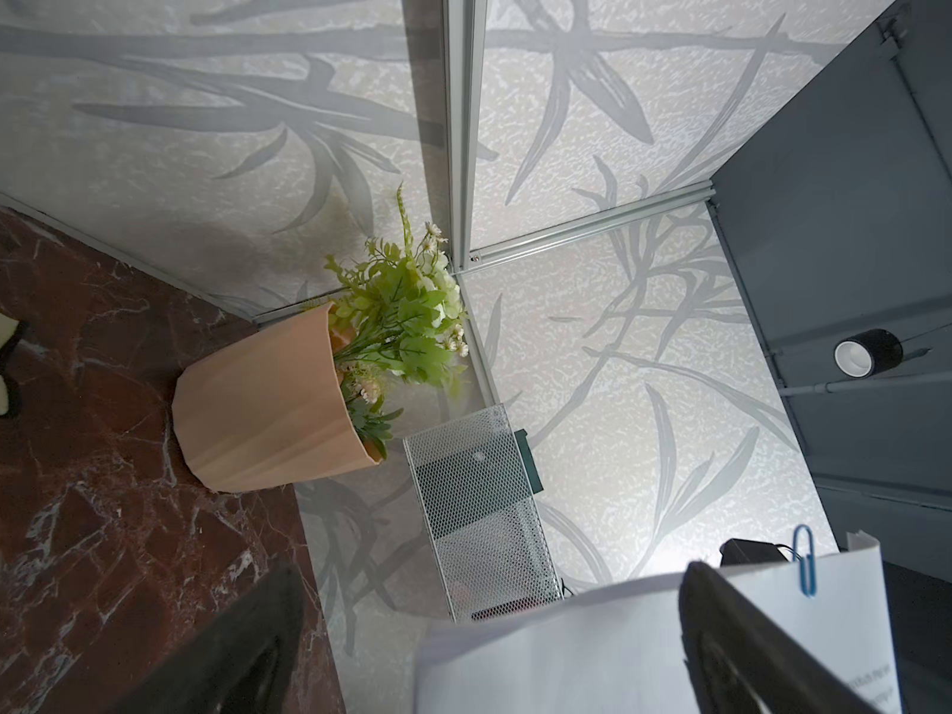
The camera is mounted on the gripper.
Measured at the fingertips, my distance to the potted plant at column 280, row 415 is 388 mm.
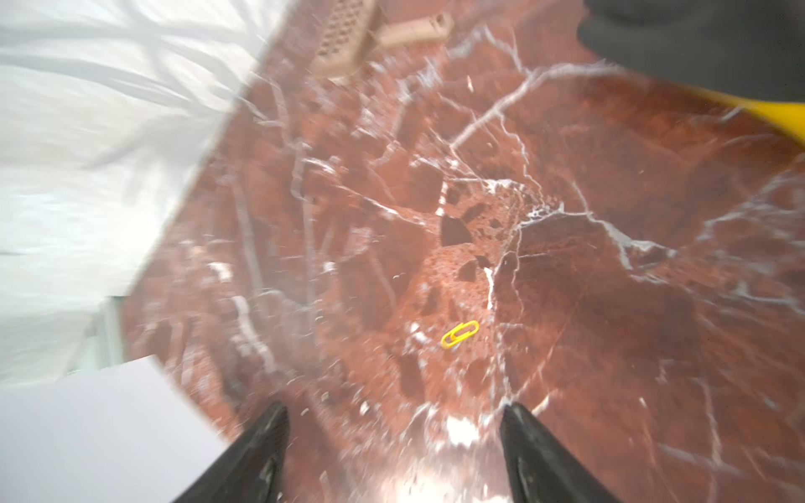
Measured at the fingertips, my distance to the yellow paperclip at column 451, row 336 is 117 mm.
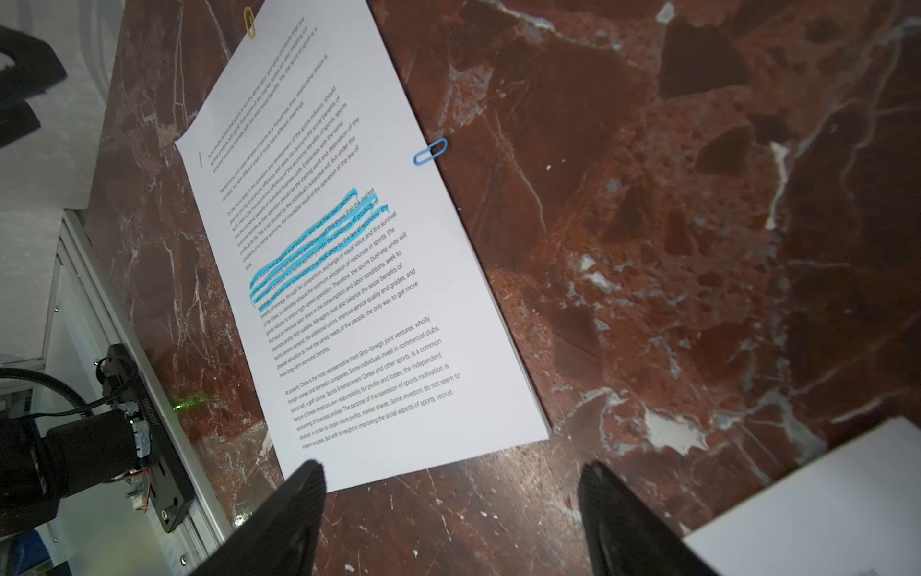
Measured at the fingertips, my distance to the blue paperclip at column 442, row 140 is 141 mm.
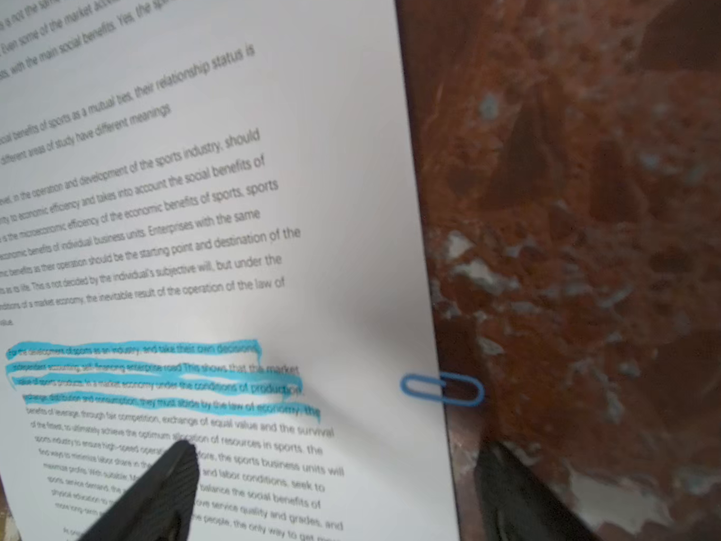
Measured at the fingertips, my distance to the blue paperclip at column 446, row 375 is 36 mm.
